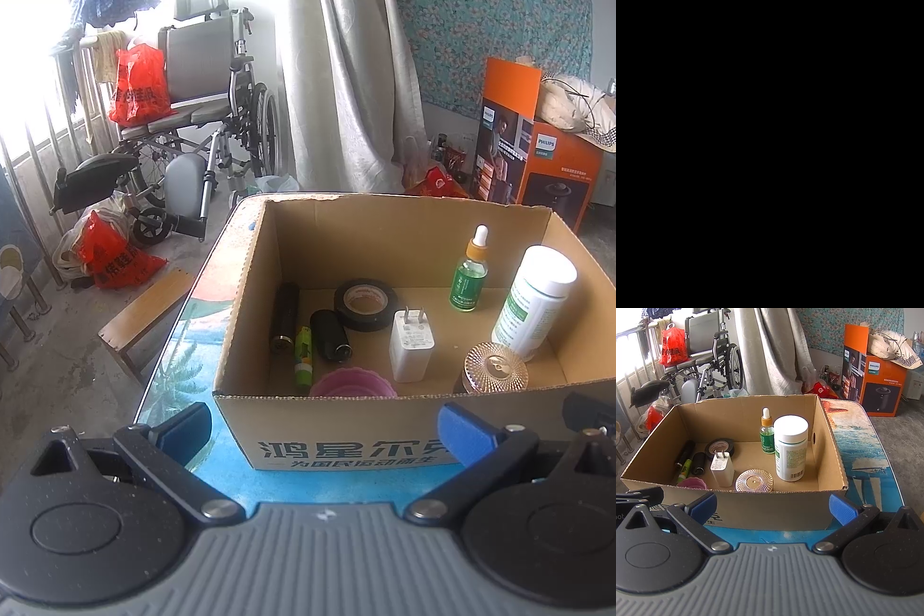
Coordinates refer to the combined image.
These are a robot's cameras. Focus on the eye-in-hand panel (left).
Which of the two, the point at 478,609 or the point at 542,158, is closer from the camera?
the point at 478,609

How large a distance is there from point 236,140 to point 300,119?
0.31 metres

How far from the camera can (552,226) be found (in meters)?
0.31

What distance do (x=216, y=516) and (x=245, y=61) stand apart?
1.50 meters

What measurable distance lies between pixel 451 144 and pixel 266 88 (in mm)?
1039

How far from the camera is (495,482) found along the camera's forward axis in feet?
0.21

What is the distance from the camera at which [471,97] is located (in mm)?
1522

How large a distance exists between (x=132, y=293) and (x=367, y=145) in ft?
3.29

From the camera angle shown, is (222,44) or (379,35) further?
(222,44)

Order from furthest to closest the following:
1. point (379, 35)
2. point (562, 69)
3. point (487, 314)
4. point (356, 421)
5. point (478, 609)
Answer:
point (562, 69), point (379, 35), point (487, 314), point (356, 421), point (478, 609)

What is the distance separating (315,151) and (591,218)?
153.7 centimetres

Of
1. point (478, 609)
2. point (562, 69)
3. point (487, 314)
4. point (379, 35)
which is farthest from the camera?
point (562, 69)

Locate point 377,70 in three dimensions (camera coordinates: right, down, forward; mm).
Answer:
(232, -838, 1028)

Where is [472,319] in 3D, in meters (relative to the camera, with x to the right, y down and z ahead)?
(0.176, 0.011, 0.353)

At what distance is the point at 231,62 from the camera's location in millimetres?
1068

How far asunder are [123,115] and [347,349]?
1.26m

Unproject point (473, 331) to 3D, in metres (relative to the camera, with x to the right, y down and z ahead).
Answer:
(0.172, 0.023, 0.341)

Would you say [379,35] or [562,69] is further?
[562,69]

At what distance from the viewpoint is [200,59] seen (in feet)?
4.21

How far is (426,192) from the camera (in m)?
1.39

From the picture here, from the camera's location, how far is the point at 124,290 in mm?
1205

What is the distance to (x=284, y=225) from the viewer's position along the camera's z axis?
1.160 ft

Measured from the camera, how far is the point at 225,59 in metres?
1.29
